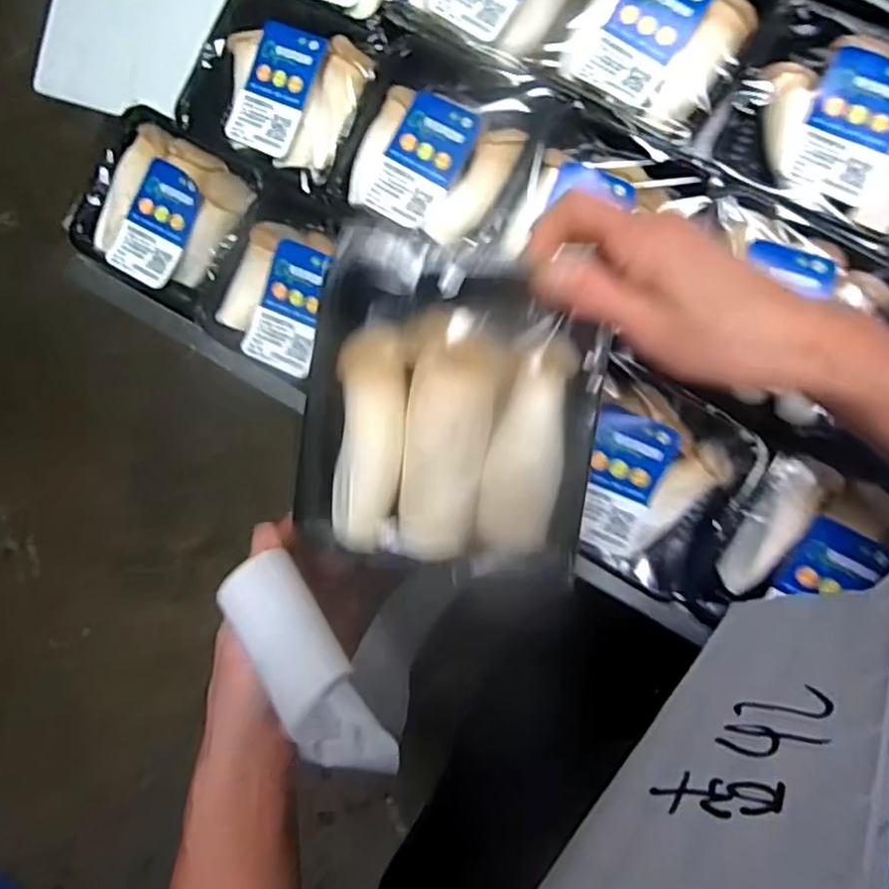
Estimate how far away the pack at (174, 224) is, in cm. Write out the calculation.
Opposite edges: (93, 168), (233, 247)
Physical span ≈ 13.9 cm
Apparent span = √((233 - 93)² + (247 - 168)²) = 161 px
Focal length ≈ 640 px
Distance = focal length × physical span / apparent span = 640 × 13.9 / 161 = 55.3 cm
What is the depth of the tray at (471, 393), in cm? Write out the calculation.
Opposite edges: (477, 249), (425, 563)
Physical span ≈ 15.3 cm
Apparent span = √((477 - 425)² + (563 - 249)²) = 318 px
Distance = focal length × physical span / apparent span = 640 × 15.3 / 318 = 30.8 cm
